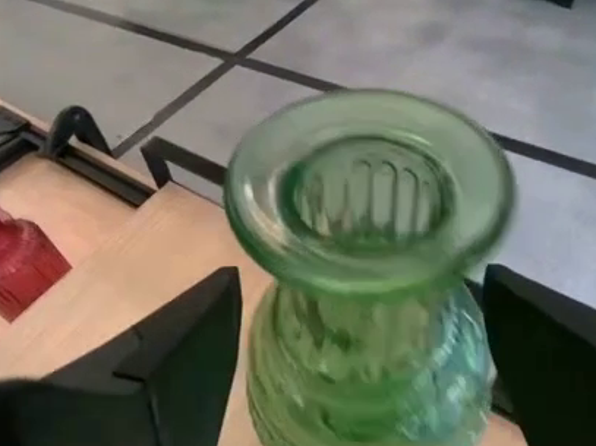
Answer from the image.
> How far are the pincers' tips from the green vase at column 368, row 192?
Approx. 3 centimeters
